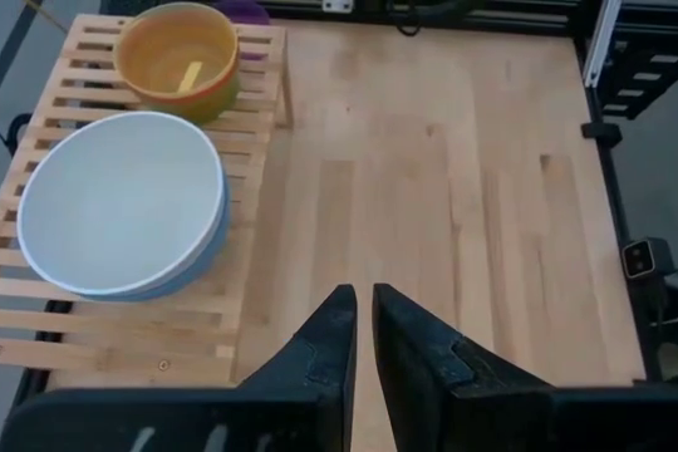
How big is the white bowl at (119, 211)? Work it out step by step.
Actual size ≈ 14.7 cm
Edges: (19, 239), (222, 172)
Apparent size = √((222 − 19)² + (239 − 172)²) = 214 px
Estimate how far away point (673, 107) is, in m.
1.664
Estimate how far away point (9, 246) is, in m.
0.377
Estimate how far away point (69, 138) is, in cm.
31.2
